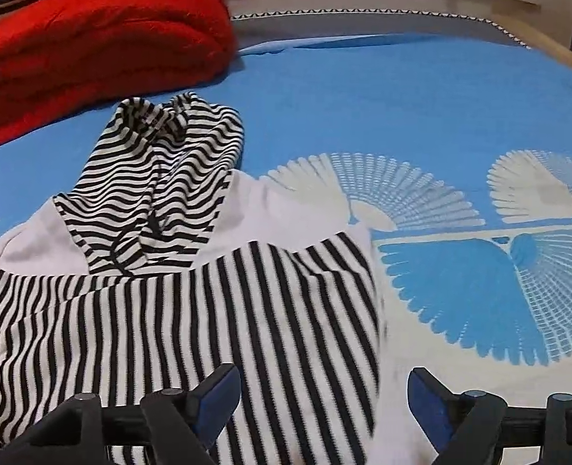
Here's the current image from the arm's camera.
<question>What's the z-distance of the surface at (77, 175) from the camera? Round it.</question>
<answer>21 in.</answer>
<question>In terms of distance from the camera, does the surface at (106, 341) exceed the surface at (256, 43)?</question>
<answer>Nope.</answer>
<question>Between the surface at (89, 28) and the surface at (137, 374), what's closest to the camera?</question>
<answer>The surface at (137, 374).</answer>
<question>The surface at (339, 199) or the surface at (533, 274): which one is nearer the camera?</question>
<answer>The surface at (533, 274).</answer>
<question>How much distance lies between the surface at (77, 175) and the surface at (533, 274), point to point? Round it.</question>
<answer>24 in.</answer>
